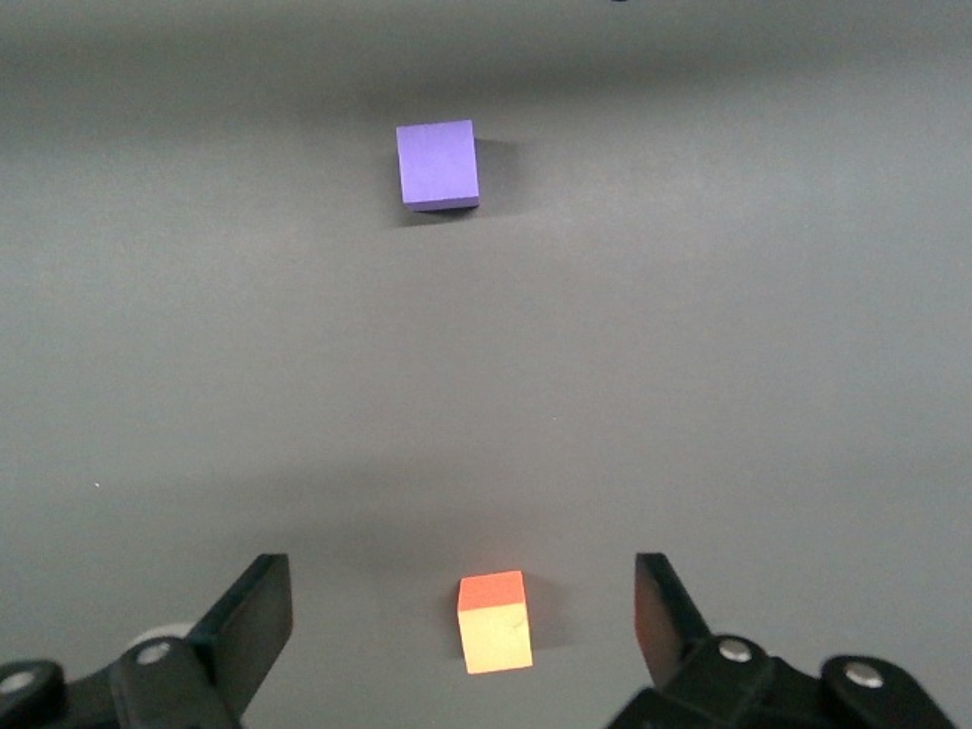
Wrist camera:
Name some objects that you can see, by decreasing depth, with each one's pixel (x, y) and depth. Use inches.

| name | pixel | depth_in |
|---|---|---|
| orange cube | [492, 614] | 20.7 |
| purple cube | [438, 161] | 18.5 |

